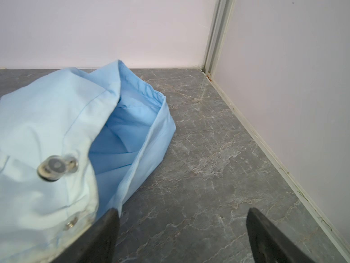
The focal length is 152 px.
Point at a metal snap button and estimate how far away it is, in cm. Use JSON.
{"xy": [54, 167], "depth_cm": 10.4}
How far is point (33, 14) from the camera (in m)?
0.301
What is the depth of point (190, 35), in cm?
41.2
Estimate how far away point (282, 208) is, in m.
0.205
